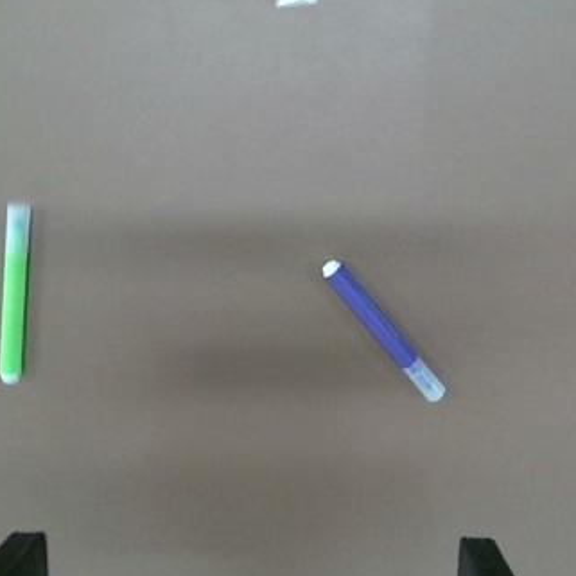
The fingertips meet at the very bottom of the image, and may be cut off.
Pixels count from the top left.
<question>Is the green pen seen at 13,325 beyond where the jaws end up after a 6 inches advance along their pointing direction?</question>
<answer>yes</answer>
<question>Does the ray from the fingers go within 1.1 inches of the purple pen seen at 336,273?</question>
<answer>no</answer>
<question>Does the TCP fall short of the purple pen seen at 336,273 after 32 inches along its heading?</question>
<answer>no</answer>
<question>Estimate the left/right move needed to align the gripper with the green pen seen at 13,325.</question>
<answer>left: 7.8 inches</answer>
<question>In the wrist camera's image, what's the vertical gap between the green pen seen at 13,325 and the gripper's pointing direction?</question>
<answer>up: 0.2 inches</answer>
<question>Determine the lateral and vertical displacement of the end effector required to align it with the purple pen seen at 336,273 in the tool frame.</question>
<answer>right: 1.4 inches / up: 1.7 inches</answer>
